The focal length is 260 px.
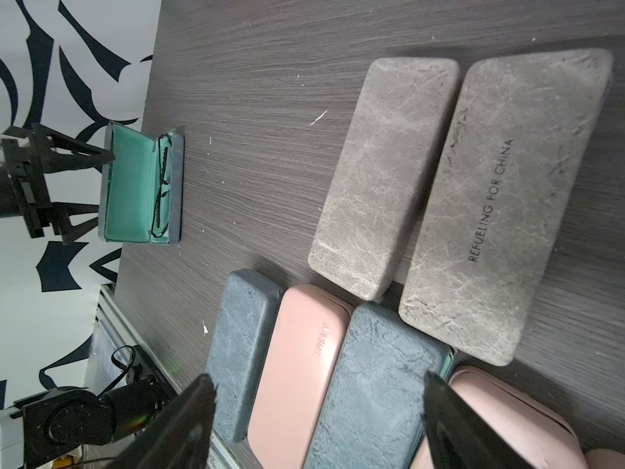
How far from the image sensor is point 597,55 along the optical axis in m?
0.119

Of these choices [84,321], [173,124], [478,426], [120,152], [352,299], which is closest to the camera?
[478,426]

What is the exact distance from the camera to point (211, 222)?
383 mm

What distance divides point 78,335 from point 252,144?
624 millimetres

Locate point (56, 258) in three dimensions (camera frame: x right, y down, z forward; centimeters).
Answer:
(-51.5, 4.5, 55.8)

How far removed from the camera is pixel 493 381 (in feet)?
0.506

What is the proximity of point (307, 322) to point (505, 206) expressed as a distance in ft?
0.524

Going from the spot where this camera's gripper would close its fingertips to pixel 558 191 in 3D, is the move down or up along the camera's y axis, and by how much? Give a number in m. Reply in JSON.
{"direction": "up", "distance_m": 0.071}

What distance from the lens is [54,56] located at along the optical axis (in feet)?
1.612

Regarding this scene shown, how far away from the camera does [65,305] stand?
1.935ft

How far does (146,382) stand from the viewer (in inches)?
16.71

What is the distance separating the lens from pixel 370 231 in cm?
18.9

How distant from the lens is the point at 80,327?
2.032ft

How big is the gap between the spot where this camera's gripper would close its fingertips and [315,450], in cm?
16.0

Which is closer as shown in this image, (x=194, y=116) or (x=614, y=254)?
(x=614, y=254)

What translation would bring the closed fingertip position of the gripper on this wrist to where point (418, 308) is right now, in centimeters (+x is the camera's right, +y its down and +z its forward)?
(6.2, -0.7, 7.0)

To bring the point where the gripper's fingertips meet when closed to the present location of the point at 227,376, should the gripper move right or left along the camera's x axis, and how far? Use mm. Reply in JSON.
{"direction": "left", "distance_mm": 92}

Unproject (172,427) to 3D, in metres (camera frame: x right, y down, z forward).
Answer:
(-0.037, 0.047, 0.071)

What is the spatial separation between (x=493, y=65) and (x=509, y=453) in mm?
175

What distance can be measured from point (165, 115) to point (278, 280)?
396 mm

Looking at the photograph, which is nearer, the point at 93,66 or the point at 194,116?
the point at 194,116

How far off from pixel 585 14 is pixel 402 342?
21.5cm

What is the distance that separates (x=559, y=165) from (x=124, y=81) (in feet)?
2.336

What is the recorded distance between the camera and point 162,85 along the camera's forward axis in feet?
1.673

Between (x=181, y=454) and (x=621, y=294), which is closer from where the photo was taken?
(x=181, y=454)

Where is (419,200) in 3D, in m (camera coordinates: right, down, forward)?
(0.074, -0.022, 0.178)

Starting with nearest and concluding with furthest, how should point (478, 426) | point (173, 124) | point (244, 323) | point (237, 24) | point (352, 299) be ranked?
point (478, 426) → point (352, 299) → point (244, 323) → point (237, 24) → point (173, 124)
